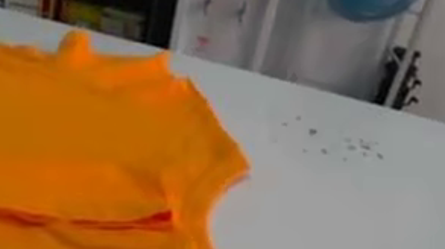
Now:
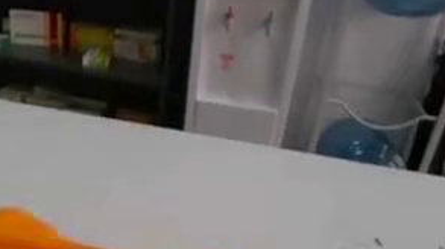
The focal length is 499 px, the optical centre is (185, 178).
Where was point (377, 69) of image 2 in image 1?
[334, 68]
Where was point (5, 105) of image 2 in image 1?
[33, 18]
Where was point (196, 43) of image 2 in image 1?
[177, 23]
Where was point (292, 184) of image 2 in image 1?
[244, 86]
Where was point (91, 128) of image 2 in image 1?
[100, 39]
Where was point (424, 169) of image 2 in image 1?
hidden
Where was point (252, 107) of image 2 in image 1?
hidden
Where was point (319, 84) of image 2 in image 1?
[282, 76]
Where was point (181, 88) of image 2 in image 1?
hidden
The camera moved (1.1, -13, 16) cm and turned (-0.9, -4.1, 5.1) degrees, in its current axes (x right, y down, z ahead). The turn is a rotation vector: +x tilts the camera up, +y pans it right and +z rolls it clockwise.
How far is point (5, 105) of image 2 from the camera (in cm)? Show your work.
In image 1: (33, 18)
Lens distortion: small
Corrected for the turn = (33, 18) rotated by (0.9, 4.1, -5.1) degrees = (57, 25)
Disparity in y = 25 - 105 = -80 px
Pixels from centre = 25 - 178 = -153 px
Depth = (focal length · move down - pixels from centre · move ahead) / disparity = (499 · (-13) - (-153) · 16) / (-80) = (-6487 - (-2448)) / (-80) = -4039 / (-80) = 50.5 cm
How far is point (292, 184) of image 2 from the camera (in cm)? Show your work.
In image 1: (244, 86)
Lens distortion: small
Corrected for the turn = (244, 86) rotated by (0.9, 4.1, -5.1) degrees = (272, 70)
Disparity in y = 70 - 184 = -114 px
Pixels from centre = 70 - 178 = -108 px
Depth = (focal length · move down - pixels from centre · move ahead) / disparity = (499 · (-13) - (-108) · 16) / (-114) = (-6487 - (-1728)) / (-114) = -4759 / (-114) = 41.7 cm
